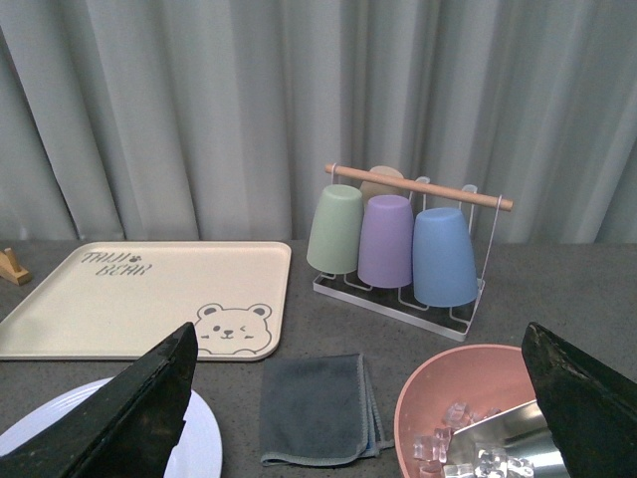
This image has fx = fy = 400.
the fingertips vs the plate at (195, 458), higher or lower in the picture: higher
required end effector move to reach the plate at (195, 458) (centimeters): left 12.1, down 28.0, forward 13.6
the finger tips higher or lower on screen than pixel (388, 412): higher
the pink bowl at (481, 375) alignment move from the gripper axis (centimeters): right 14.7, down 22.9
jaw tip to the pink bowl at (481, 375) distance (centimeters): 33.1
